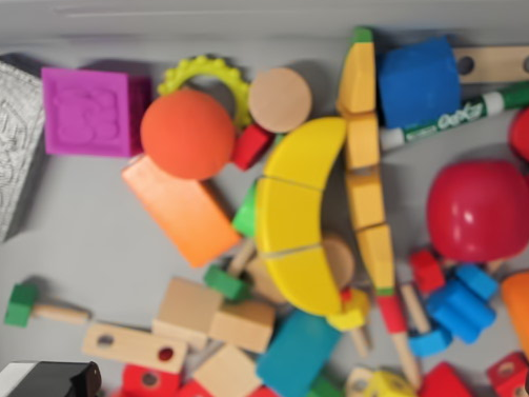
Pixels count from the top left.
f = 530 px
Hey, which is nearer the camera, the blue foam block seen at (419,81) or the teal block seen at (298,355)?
The blue foam block.
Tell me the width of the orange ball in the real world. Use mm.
59 mm.
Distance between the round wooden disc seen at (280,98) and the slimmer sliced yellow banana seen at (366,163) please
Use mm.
74 mm.
